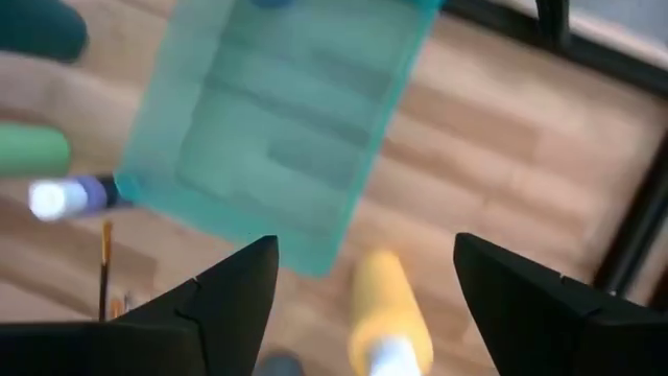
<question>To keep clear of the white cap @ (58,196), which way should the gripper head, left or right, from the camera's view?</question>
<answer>Right</answer>
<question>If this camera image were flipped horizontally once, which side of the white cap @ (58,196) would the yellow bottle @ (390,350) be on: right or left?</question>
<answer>Left</answer>
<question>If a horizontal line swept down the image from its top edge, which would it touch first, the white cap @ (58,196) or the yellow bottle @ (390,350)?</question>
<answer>The white cap</answer>
